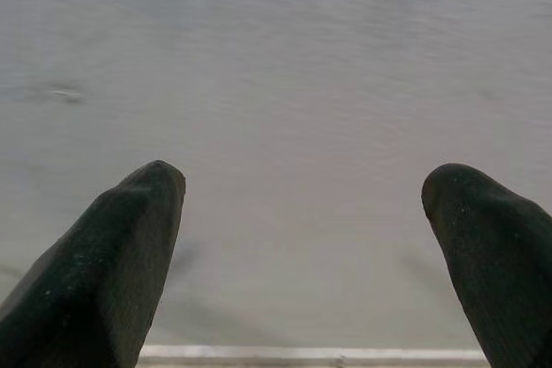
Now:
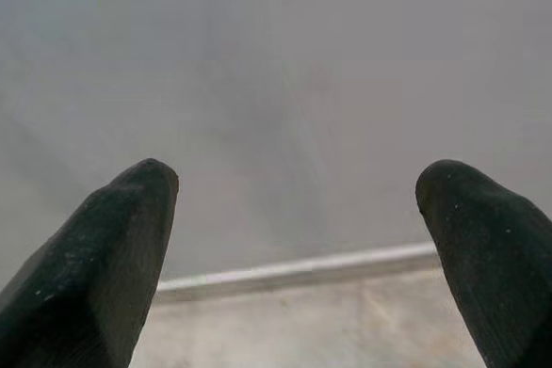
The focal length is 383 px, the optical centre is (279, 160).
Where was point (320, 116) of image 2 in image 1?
[236, 279]
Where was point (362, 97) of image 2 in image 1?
[294, 275]
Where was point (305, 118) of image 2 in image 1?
[216, 278]
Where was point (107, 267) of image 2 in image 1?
on the gripper
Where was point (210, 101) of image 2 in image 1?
hidden
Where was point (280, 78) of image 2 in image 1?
[189, 249]
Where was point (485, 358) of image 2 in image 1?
on the gripper
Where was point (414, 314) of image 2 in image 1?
out of view
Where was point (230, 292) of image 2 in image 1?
hidden
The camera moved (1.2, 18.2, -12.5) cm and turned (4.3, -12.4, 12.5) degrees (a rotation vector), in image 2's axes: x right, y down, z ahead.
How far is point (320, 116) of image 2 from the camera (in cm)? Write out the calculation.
Same point in image 1: (236, 279)
Lens distortion: small
Corrected for the turn = (236, 279) rotated by (-4.3, 12.4, -12.5) degrees = (350, 310)
Parallax in y = 310 - 116 = 194 px
Pixels from centre = 310 - 160 = 150 px
Depth = (focal length · move down - pixels from centre · move ahead) / parallax = (383 · 18.2 - 150 · (-12.5)) / 194 = (6970.6 - (-1875)) / 194 = 8845.6 / 194 = 45.6 cm
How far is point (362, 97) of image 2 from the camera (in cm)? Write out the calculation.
Same point in image 1: (294, 275)
Lens distortion: small
Corrected for the turn = (294, 275) rotated by (-4.3, 12.4, -12.5) degrees = (410, 297)
Parallax in y = 297 - 97 = 200 px
Pixels from centre = 297 - 160 = 137 px
Depth = (focal length · move down - pixels from centre · move ahead) / parallax = (383 · 18.2 - 137 · (-12.5)) / 200 = (6970.6 - (-1712.5)) / 200 = 8683.1 / 200 = 43.4 cm
